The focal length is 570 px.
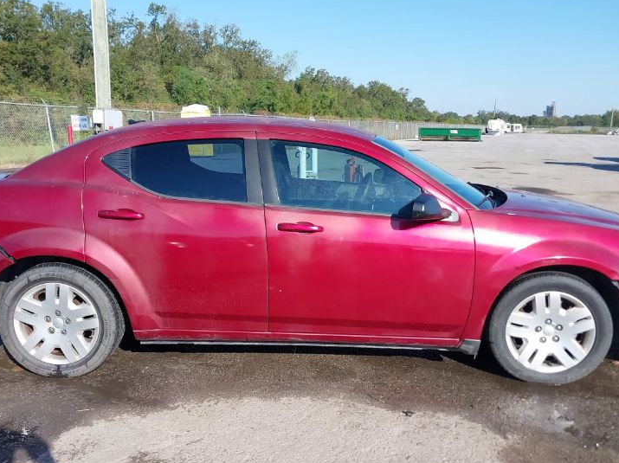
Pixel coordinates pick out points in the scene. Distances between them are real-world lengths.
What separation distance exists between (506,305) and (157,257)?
2189 mm

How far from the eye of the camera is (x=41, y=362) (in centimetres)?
364

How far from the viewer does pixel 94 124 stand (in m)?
12.3

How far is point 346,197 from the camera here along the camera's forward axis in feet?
11.8

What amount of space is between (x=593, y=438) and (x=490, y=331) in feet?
2.69

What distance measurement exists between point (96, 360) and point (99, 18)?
10722 mm

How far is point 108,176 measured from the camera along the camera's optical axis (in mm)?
3626

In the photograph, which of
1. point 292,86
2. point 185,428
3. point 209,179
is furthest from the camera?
point 292,86

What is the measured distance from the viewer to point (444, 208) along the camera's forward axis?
3495mm

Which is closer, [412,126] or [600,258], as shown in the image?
[600,258]

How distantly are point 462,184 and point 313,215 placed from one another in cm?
126

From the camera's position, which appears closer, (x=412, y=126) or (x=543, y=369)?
(x=543, y=369)

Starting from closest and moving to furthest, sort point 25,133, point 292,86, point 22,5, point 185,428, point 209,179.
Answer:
point 185,428 → point 209,179 → point 25,133 → point 22,5 → point 292,86

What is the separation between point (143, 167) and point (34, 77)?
1454 inches

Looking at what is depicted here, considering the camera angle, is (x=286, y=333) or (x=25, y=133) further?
(x=25, y=133)

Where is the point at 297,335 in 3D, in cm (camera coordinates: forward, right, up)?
(365, -8, -67)

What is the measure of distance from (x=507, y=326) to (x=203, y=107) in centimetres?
1346

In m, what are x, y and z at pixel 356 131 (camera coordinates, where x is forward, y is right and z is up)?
(3.98, 0.32, 0.69)

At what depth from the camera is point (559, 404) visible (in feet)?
11.1

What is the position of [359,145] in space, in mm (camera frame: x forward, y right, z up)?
(3678, 322, 551)

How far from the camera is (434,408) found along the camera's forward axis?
3318 millimetres

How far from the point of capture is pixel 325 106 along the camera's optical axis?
200ft

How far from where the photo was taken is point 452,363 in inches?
156
